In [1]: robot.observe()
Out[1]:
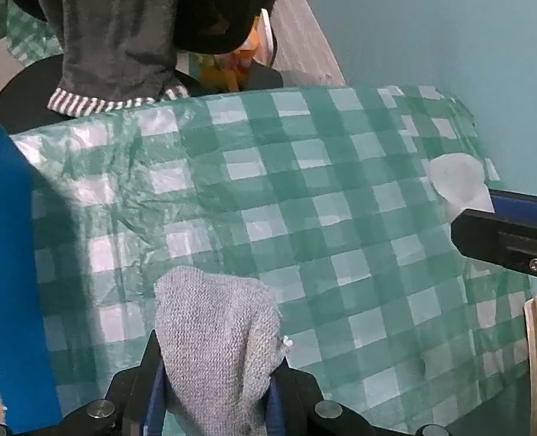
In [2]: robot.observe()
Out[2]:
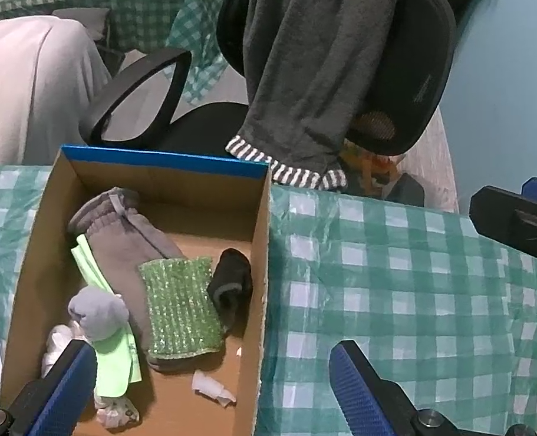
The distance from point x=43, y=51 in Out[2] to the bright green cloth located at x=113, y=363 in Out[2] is 101 centimeters.
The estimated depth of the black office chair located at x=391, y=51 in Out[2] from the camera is 58 centimeters.
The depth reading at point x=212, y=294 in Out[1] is 10 centimeters.
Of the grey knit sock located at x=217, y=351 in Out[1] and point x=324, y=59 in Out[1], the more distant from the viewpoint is point x=324, y=59 in Out[1].
